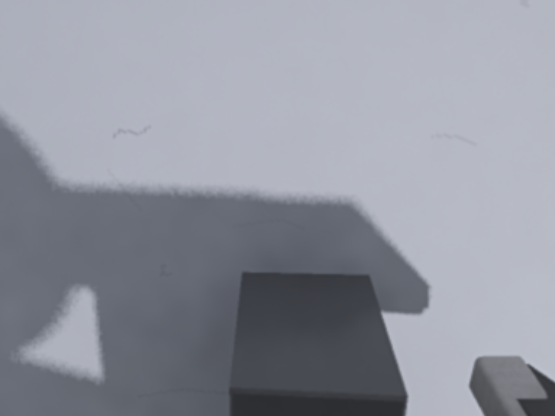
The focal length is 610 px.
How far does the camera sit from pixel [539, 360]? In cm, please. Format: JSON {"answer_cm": 13.2}
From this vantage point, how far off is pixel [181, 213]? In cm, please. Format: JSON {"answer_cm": 12.1}
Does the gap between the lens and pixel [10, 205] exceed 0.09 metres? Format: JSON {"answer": true}
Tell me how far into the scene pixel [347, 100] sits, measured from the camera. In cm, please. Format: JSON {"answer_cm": 11.4}
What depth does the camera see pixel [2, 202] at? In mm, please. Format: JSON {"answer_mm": 120}
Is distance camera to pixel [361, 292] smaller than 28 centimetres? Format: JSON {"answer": true}
